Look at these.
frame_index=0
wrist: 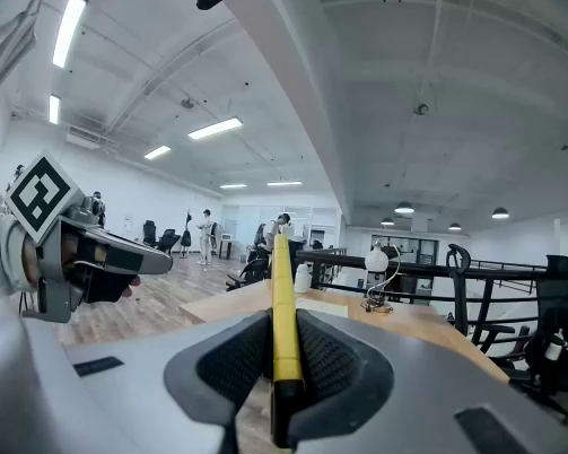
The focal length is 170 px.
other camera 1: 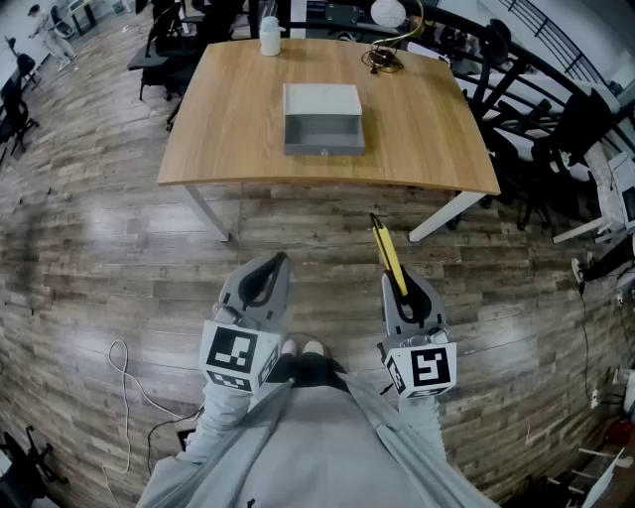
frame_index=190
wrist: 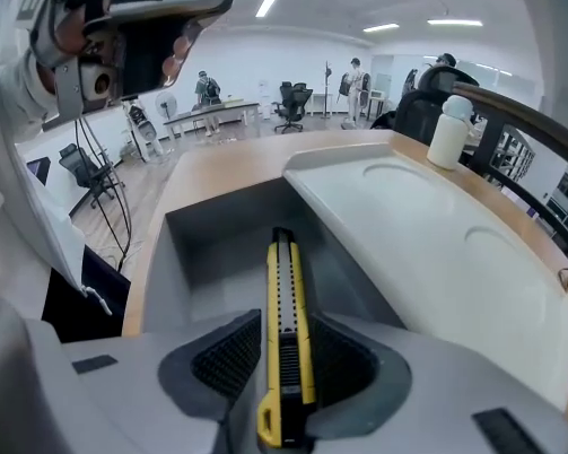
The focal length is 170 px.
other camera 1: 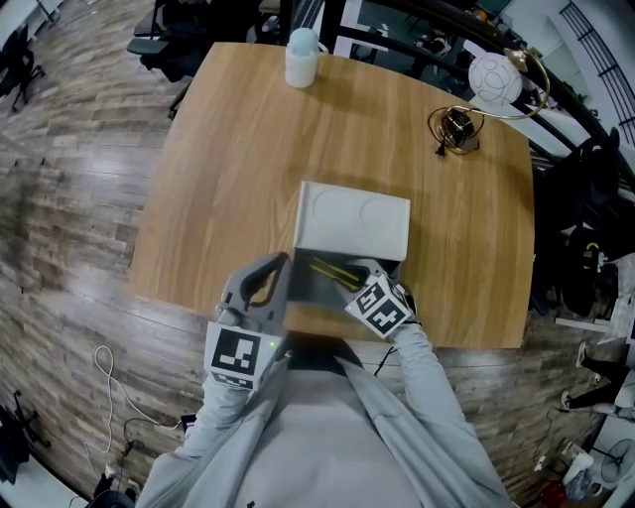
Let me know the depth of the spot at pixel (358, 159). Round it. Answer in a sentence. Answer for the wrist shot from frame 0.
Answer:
Relative to the camera, the spot at pixel (358, 159) sits at a depth of 13 ft.
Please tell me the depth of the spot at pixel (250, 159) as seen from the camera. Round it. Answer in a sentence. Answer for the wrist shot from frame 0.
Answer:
The camera is separated from the spot at pixel (250, 159) by 17 ft.
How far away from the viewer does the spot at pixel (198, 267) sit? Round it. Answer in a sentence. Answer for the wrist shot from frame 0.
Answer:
The distance from the camera to the spot at pixel (198, 267) comes out to 14 ft.
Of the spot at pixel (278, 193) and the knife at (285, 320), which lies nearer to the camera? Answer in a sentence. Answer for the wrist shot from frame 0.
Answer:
Looking at the spot at pixel (278, 193) and the knife at (285, 320), the camera sits closer to the knife at (285, 320).
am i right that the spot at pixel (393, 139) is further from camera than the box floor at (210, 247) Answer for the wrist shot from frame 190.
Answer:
Yes
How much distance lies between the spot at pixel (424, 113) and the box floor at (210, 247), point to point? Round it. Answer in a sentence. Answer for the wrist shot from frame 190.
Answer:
The actual distance between the spot at pixel (424, 113) and the box floor at (210, 247) is close to 3 ft.
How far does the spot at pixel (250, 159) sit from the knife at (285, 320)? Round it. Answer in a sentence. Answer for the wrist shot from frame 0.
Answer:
A string stretched from the knife at (285, 320) to the spot at pixel (250, 159) would measure 18 ft.
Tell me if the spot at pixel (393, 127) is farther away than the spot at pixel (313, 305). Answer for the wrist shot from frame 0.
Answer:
Yes
